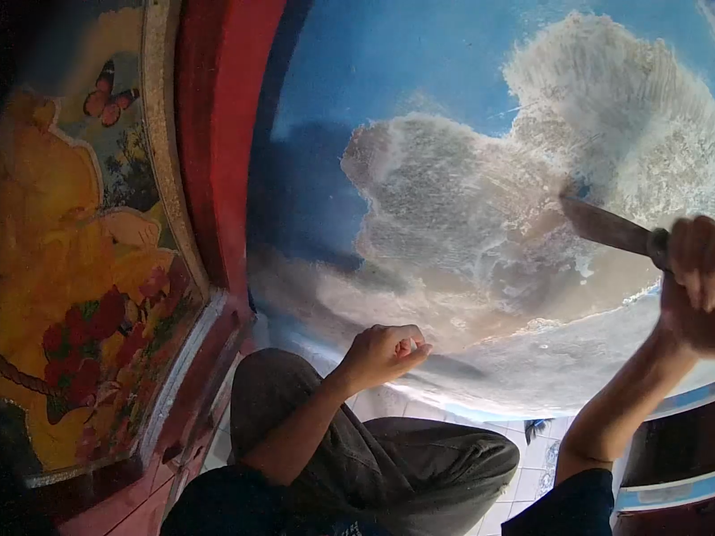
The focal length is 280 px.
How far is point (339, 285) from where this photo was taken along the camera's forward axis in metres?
0.470

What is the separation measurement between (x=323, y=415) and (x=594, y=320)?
15.29 inches

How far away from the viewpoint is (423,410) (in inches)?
38.63

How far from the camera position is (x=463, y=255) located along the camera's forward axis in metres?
0.285

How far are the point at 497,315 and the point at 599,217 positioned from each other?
9.28 inches

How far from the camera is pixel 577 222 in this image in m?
0.178

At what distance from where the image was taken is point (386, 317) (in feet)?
1.590

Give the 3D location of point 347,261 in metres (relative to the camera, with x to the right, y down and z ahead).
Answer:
(-0.015, -0.009, 0.395)

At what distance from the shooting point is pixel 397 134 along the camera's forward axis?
0.206 meters

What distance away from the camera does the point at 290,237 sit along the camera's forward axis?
16.05 inches

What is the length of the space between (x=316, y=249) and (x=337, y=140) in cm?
19.6

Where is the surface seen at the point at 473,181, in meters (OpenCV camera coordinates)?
(0.096, -0.074, 0.211)

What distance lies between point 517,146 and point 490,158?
2.5 centimetres

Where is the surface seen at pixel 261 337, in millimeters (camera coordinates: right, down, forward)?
(-346, 241, 918)

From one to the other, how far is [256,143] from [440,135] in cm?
19.9

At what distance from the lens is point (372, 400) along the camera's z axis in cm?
92.7

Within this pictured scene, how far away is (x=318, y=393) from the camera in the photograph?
32.2cm

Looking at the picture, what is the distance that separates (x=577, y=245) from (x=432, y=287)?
0.197 m
